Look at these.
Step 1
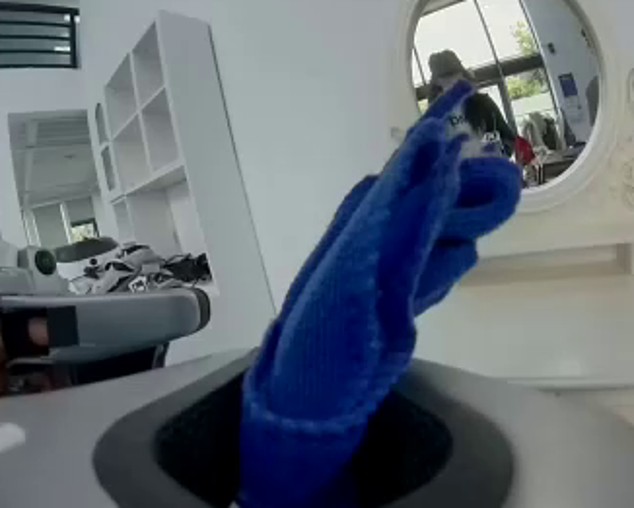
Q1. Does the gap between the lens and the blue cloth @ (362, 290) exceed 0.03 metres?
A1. Yep

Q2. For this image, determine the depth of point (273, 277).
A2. 1.254 metres.

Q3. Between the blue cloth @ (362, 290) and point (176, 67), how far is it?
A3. My estimate is 1.227 metres.

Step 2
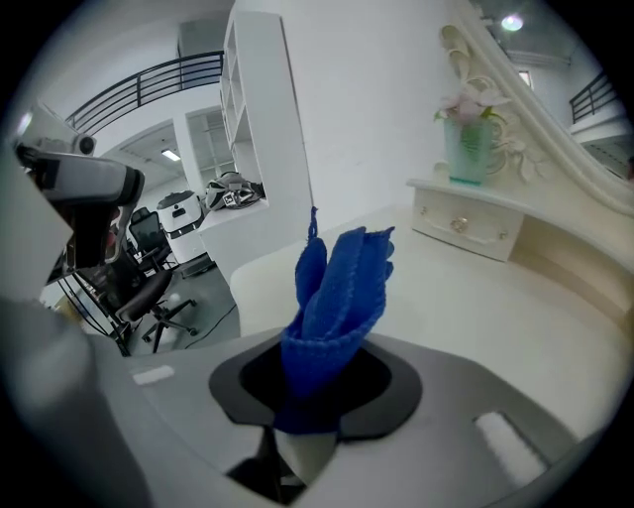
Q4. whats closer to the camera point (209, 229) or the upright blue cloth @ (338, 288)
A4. The upright blue cloth @ (338, 288), it seems.

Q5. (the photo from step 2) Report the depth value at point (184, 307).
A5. About 1.176 metres.

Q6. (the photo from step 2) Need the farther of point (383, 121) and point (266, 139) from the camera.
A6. My answer is point (266, 139).

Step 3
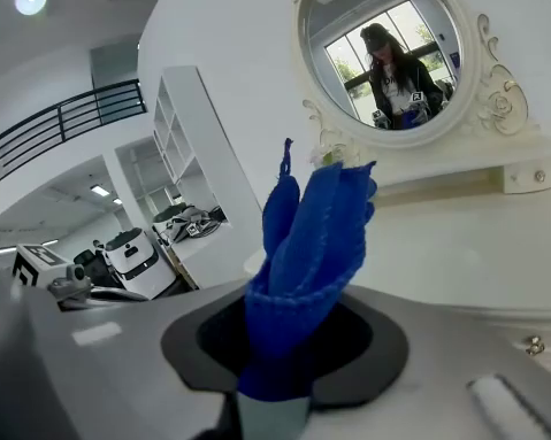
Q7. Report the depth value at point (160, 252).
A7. The depth is 2.211 metres.

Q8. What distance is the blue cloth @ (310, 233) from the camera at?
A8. The depth is 0.076 metres.

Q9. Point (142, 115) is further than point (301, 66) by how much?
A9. by 1.870 metres

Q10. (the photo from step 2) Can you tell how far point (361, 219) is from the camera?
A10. Close to 0.341 metres.

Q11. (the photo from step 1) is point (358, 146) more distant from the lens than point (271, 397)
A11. Yep

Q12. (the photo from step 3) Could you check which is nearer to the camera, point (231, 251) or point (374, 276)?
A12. Should be point (374, 276).

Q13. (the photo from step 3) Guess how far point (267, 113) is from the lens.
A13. Roughly 0.736 metres.

